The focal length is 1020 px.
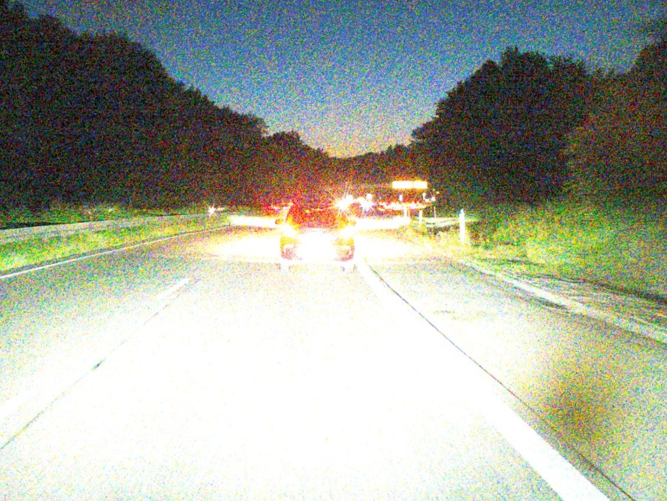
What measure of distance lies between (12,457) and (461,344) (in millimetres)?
6380

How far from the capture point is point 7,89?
6893cm

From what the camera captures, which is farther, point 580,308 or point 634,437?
point 580,308

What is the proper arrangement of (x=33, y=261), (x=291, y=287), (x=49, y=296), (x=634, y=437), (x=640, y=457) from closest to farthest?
(x=640, y=457), (x=634, y=437), (x=49, y=296), (x=291, y=287), (x=33, y=261)

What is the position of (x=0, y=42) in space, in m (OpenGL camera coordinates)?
(-22.69, 13.41, -68.58)

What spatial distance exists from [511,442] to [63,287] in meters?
12.5

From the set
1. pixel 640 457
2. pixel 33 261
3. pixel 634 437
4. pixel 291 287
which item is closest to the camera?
pixel 640 457

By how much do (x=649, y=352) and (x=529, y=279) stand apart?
1004 centimetres

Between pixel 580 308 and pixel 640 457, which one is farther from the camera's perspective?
pixel 580 308

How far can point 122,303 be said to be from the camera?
1518 centimetres

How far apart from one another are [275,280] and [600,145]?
44.1 ft

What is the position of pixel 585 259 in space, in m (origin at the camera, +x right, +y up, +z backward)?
(6.12, -0.20, -25.04)

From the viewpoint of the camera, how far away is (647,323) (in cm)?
1371

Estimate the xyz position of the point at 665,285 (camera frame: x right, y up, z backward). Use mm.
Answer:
(6966, -695, -21723)

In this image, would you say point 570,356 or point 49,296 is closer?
point 570,356

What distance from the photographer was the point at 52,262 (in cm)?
2452

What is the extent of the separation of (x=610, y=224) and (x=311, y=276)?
9.93m

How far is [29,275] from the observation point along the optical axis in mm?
20570

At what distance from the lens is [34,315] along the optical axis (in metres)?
13.5

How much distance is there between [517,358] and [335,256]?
1071 centimetres

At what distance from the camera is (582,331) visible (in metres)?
13.1

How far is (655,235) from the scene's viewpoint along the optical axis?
25.8 meters

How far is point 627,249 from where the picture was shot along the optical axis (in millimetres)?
25732
